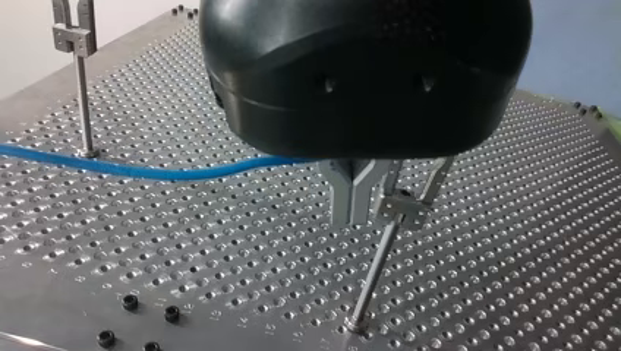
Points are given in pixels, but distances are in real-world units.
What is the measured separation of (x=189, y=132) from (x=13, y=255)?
8.92 inches

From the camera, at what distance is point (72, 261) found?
1.090 feet

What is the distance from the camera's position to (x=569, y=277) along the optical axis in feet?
1.394

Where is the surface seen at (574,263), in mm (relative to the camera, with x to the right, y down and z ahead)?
(257, 74, 443)

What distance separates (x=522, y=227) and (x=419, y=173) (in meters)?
0.125

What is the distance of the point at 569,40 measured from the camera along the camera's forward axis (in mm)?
1059

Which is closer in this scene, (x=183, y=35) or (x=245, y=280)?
(x=245, y=280)

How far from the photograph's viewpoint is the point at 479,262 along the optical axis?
417 mm

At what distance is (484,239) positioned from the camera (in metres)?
0.451

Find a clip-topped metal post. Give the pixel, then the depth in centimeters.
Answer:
(374,275), 30.2 centimeters

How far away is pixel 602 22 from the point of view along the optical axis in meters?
1.022

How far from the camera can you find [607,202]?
55.7cm

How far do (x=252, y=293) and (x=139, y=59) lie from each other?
1.468 ft

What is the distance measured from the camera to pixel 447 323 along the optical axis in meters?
0.352

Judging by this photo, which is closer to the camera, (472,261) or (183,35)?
(472,261)

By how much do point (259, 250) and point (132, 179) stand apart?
145 mm

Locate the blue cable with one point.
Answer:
(147, 173)

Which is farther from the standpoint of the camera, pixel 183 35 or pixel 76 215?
pixel 183 35

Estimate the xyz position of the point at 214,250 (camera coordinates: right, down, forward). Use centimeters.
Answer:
(-8.3, 5.1, 36.8)
